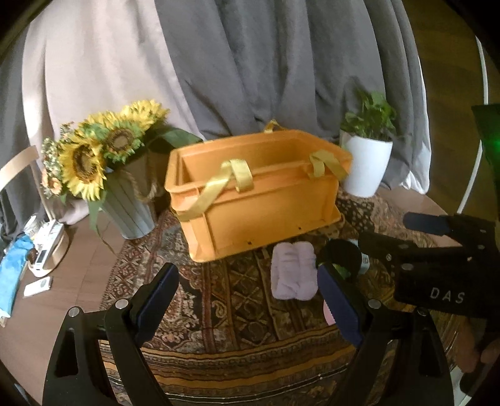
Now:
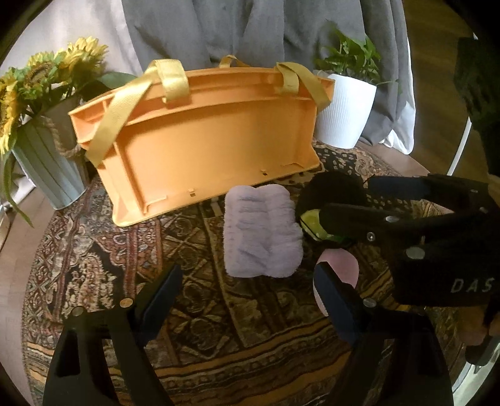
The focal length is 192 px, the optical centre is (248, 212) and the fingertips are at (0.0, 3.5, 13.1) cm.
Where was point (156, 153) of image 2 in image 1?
[227, 217]
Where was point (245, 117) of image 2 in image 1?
[287, 194]
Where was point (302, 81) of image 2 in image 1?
[327, 165]
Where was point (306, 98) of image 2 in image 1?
[330, 175]
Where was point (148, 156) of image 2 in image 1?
[222, 219]
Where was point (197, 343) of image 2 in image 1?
[251, 336]
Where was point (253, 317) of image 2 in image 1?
[285, 322]
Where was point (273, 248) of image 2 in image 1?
[301, 283]
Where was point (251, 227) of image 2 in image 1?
[289, 270]
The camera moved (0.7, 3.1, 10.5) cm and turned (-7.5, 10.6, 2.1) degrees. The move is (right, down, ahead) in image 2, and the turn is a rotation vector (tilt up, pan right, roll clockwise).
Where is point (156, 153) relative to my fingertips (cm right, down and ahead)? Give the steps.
Same point in image 1: (227, 217)
Lens distortion: too large to triangulate
Depth ≈ 16.4 cm
Right of the camera ≈ -8.9 cm
Down from the camera ≈ -5.7 cm
Offset = (right, down, depth) - fingertips = (-8.9, -5.7, 16.4) - (0.0, 3.5, 13.1) = (-8.9, -9.2, 3.3) cm
Is that point where the fingertips would close? no
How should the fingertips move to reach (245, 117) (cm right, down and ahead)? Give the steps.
Same point in image 1: (287, 194)
Lens distortion: too large to triangulate
Depth ≈ 18.1 cm
Right of the camera ≈ -0.2 cm
Down from the camera ≈ -9.8 cm
Offset = (right, down, depth) - fingertips = (-0.2, -9.8, 18.1) - (0.0, 3.5, 13.1) = (-0.2, -13.3, 5.0) cm
Is that point where the fingertips would close? no
